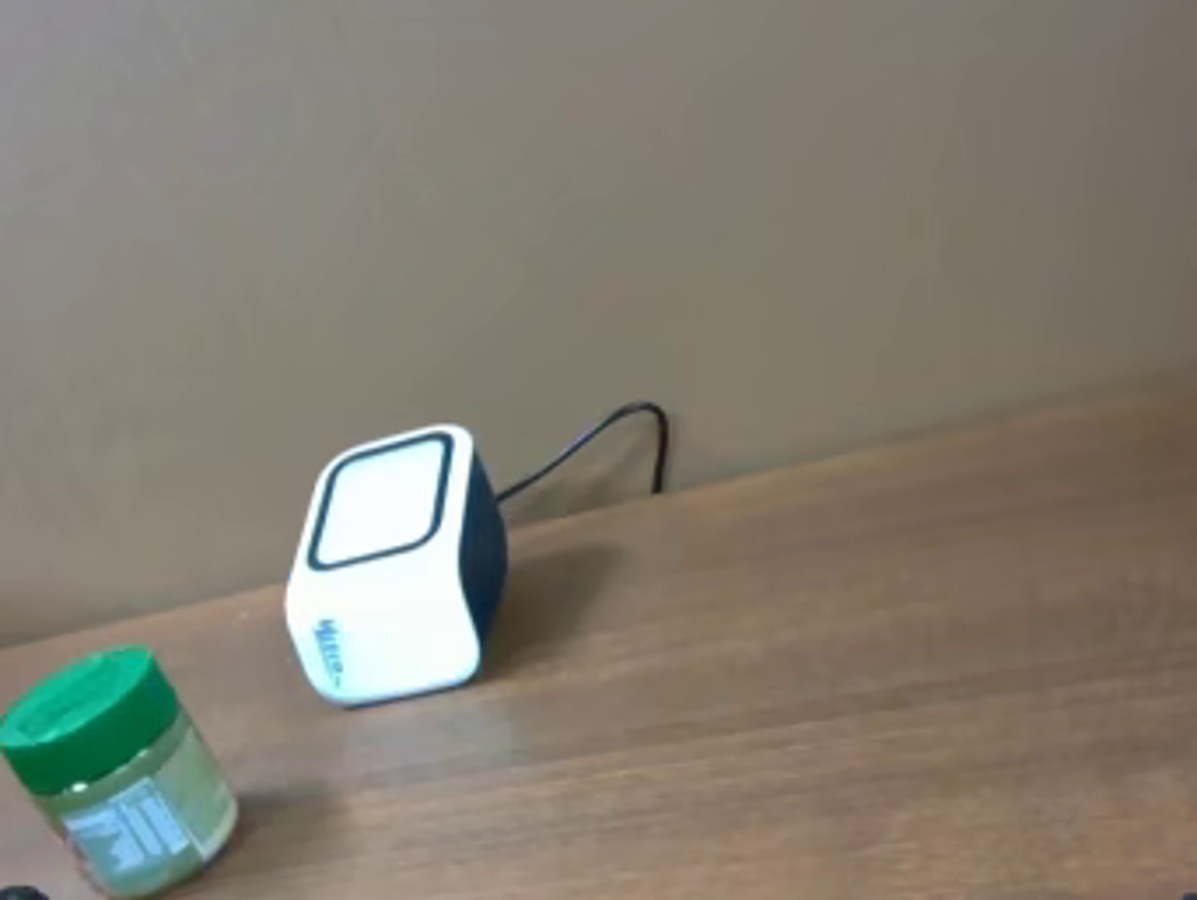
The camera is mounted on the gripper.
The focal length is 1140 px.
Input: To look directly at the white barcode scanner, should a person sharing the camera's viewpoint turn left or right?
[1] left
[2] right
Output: [1]
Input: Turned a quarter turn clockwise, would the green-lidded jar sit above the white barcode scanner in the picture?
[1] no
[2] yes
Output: [2]
